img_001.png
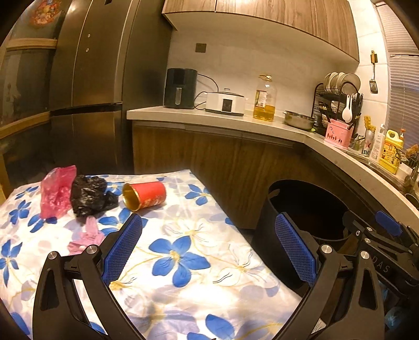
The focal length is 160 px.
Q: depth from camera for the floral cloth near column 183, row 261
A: 8.9 inches.
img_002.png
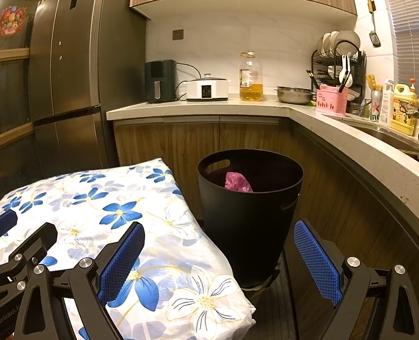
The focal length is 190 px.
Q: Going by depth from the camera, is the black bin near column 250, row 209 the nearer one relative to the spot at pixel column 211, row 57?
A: Yes.
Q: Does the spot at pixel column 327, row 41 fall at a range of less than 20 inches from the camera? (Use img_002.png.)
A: No.
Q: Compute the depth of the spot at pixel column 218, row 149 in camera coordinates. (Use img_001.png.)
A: 33.1 inches.
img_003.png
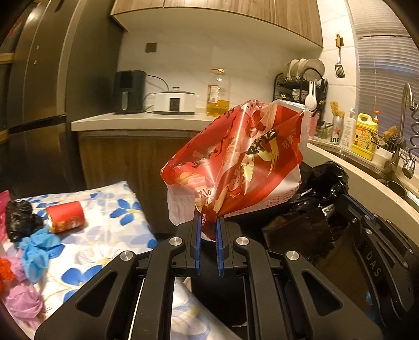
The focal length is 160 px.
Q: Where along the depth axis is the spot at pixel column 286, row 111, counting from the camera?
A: 4.1 inches.
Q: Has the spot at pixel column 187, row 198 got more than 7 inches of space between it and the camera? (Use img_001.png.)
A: Yes.
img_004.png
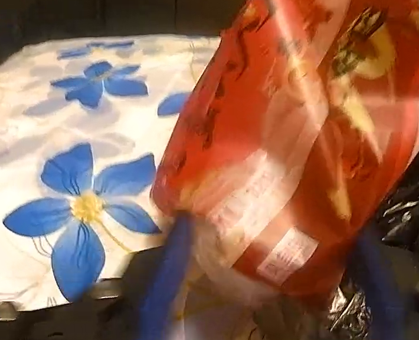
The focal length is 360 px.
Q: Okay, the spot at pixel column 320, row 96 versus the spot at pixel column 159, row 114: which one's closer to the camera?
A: The spot at pixel column 320, row 96.
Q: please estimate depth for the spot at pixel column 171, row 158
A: 5.4 inches.
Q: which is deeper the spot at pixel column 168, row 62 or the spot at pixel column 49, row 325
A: The spot at pixel column 168, row 62.
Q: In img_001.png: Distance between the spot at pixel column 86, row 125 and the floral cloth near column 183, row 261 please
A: 35.6 inches.
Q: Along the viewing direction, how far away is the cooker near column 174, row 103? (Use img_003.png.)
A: 33.9 inches.
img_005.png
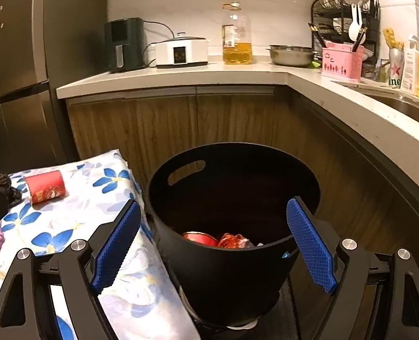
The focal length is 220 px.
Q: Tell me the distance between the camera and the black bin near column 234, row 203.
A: 16.0 inches.
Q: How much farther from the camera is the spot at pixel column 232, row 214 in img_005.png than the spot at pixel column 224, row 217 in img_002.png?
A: 3.1 inches.
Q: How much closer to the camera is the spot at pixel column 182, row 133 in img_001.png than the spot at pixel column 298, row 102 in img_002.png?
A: 10.9 inches.
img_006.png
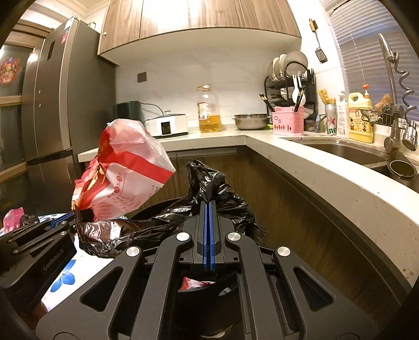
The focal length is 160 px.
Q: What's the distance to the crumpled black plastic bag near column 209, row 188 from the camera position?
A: 4.9 inches.
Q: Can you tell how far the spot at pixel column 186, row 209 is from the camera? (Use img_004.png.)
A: 4.6 inches.
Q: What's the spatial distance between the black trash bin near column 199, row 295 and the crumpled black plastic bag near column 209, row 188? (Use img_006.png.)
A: 4.8 inches.
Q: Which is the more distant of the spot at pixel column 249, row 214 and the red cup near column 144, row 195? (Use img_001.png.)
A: The spot at pixel column 249, row 214.
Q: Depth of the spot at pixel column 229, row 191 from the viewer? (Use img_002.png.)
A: 12.0 inches.
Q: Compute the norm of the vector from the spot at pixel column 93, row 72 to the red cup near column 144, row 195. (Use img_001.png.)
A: 31.3 inches.
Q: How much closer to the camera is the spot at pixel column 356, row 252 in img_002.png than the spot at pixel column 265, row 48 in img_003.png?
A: 28.8 inches.
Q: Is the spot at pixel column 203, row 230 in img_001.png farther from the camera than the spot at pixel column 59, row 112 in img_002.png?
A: No.
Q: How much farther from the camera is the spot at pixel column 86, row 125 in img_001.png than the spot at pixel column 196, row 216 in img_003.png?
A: 23.5 inches.
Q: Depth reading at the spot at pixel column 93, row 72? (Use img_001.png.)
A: 22.5 inches.
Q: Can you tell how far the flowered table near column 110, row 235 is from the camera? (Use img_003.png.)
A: 10.0 inches.
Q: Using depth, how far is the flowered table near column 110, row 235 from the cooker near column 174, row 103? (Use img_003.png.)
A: 31.5 inches.
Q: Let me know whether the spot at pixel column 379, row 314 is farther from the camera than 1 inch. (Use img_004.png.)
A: Yes.
